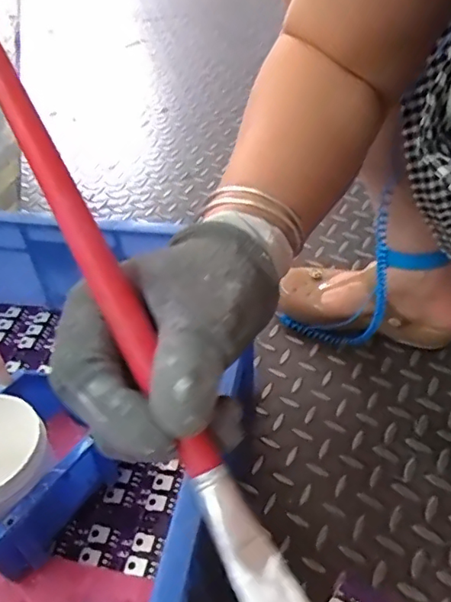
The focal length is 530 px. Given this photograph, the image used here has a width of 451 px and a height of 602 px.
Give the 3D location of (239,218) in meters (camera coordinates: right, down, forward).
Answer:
(0.007, -0.038, 0.267)

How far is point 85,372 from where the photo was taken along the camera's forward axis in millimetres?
185

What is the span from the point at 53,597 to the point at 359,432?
35.8 centimetres

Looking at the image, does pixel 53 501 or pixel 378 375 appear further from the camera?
pixel 378 375

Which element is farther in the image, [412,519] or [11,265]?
[11,265]

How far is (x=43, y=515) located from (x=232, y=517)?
0.276m

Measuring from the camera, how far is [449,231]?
0.428 metres

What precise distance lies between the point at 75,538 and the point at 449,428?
0.415 meters

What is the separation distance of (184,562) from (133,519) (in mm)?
163

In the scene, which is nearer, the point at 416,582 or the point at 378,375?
the point at 416,582

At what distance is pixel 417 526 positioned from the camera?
20.13 inches

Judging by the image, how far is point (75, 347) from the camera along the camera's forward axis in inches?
7.53

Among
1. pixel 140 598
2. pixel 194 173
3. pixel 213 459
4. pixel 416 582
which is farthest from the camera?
pixel 194 173

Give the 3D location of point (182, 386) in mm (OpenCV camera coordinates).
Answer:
(-15, 30, 177)

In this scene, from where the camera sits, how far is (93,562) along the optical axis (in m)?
0.425

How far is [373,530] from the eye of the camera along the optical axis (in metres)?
0.510

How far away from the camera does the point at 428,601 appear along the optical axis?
1.487 feet

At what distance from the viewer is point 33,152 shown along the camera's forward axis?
0.214m

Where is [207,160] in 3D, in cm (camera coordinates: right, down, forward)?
(-3.4, -25.6, 103.8)

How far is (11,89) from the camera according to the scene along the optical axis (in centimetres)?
22.4

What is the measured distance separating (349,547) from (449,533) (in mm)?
100

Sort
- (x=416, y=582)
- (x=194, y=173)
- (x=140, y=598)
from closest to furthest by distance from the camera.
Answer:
(x=140, y=598), (x=416, y=582), (x=194, y=173)

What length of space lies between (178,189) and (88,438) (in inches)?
25.38
